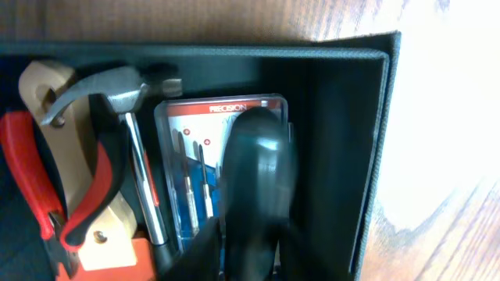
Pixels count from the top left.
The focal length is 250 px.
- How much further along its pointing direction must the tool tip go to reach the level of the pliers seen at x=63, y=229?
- about 1.3 in
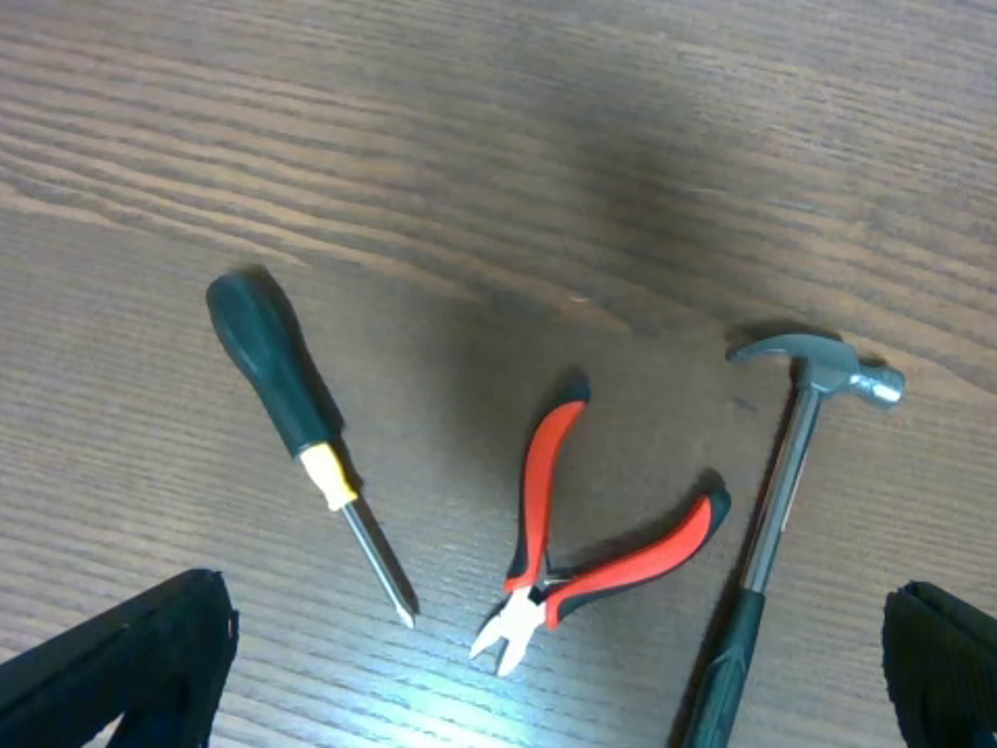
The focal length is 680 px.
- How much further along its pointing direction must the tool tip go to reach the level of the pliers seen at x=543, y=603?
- about 4.4 in
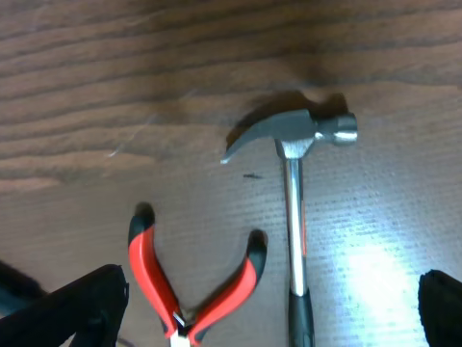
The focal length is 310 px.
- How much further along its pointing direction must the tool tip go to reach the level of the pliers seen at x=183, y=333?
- about 2.3 in
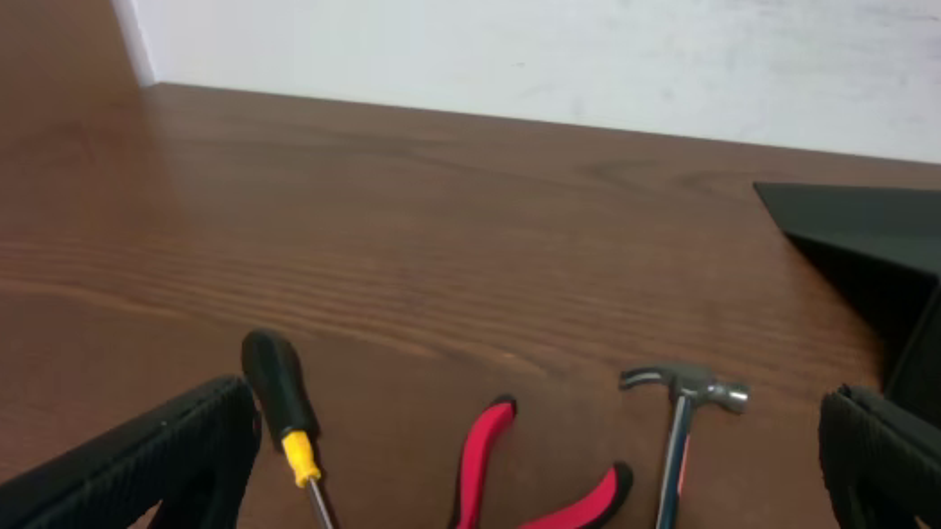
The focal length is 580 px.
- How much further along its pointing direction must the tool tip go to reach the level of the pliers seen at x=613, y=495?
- about 4.0 in
